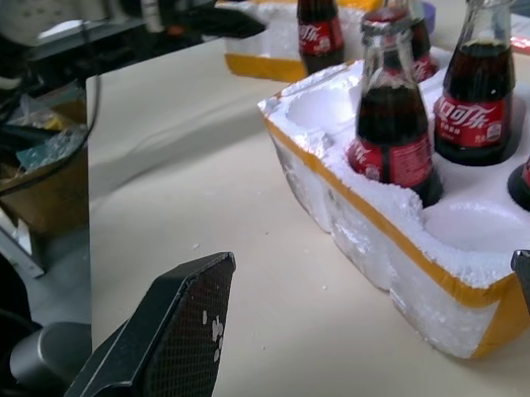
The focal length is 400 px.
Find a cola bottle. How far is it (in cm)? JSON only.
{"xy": [473, 110], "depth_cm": 27.0}
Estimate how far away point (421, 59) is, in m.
0.34
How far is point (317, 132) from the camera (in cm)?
29.0
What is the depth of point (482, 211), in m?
0.26
